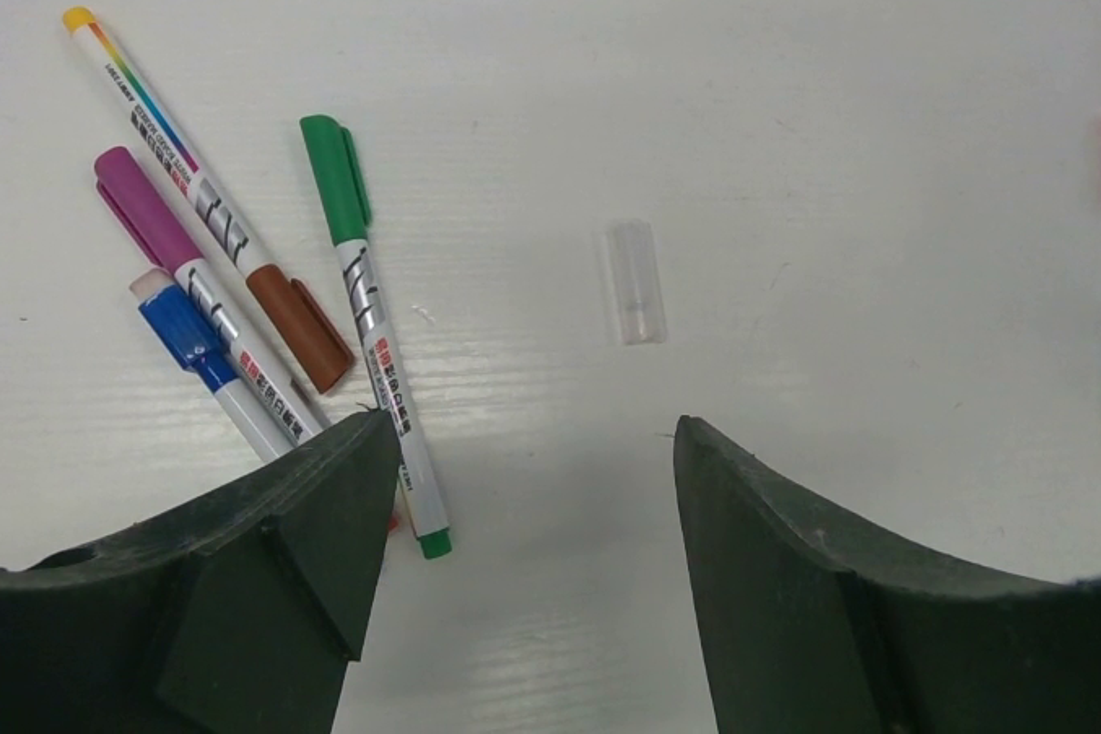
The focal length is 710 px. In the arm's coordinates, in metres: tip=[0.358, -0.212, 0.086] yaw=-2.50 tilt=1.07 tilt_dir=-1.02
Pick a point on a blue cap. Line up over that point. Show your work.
Blue cap: pixel (178, 324)
Spot straight below the gripper: (504, 445)
Offset right in the picture ≈ -0.097 m
Offset up in the picture ≈ 0.032 m
Picture right, in the arm's axes = (cos(yaw), sin(yaw)) = (cos(-2.50), sin(-2.50)) = (-0.801, -0.598)
Picture up, in the arm's axes = (-sin(yaw), cos(yaw)) = (0.598, -0.801)
Move = offset right × picture right + offset up × picture up = -0.097 × (-0.801, -0.598) + 0.032 × (0.598, -0.801) = (0.097, 0.032) m
New position = tip + move = (0.358, -0.212) + (0.097, 0.032) = (0.455, -0.180) m
Length of the move = √(0.097² + 0.032²) = 0.102 m
Lined up before moving (within 0.02 m)? 0.102 ≥ 0.02, so no
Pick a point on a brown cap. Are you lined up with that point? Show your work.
Brown cap: pixel (298, 324)
Spot straight below the gripper: (504, 445)
Offset right in the picture ≈ -0.064 m
Offset up in the picture ≈ 0.034 m
Picture right, in the arm's axes = (cos(yaw), sin(yaw)) = (cos(-2.50), sin(-2.50)) = (-0.801, -0.598)
Picture up, in the arm's axes = (-sin(yaw), cos(yaw)) = (0.598, -0.801)
Move = offset right × picture right + offset up × picture up = -0.064 × (-0.801, -0.598) + 0.034 × (0.598, -0.801) = (0.072, 0.011) m
New position = tip + move = (0.358, -0.212) + (0.072, 0.011) = (0.430, -0.201) m
Length of the move = √(0.072² + 0.011²) = 0.073 m
Lined up (within 0.02 m)? 0.073 ≥ 0.02, so no
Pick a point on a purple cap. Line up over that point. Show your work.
Purple cap: pixel (140, 204)
Spot straight below the gripper: (504, 445)
Offset right in the picture ≈ -0.111 m
Offset up in the picture ≈ 0.069 m
Picture right, in the arm's axes = (cos(yaw), sin(yaw)) = (cos(-2.50), sin(-2.50)) = (-0.801, -0.598)
Picture up, in the arm's axes = (-sin(yaw), cos(yaw)) = (0.598, -0.801)
Move = offset right × picture right + offset up × picture up = -0.111 × (-0.801, -0.598) + 0.069 × (0.598, -0.801) = (0.130, 0.011) m
New position = tip + move = (0.358, -0.212) + (0.130, 0.011) = (0.488, -0.201) m
Length of the move = √(0.130² + 0.011²) = 0.130 m
Lined up before moving (within 0.02 m)? 0.130 ≥ 0.02, so no
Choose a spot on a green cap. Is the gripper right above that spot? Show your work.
Green cap: pixel (334, 174)
Spot straight below the gripper: (504, 445)
Offset right in the picture ≈ -0.055 m
Offset up in the picture ≈ 0.081 m
Picture right, in the arm's axes = (cos(yaw), sin(yaw)) = (cos(-2.50), sin(-2.50)) = (-0.801, -0.598)
Picture up, in the arm's axes = (-sin(yaw), cos(yaw)) = (0.598, -0.801)
Move = offset right × picture right + offset up × picture up = -0.055 × (-0.801, -0.598) + 0.081 × (0.598, -0.801) = (0.092, -0.032) m
New position = tip + move = (0.358, -0.212) + (0.092, -0.032) = (0.450, -0.244) m
Length of the move = √(0.092² + (-0.032)²) = 0.097 m
Lined up (within 0.02 m)? 0.097 ≥ 0.02, so no
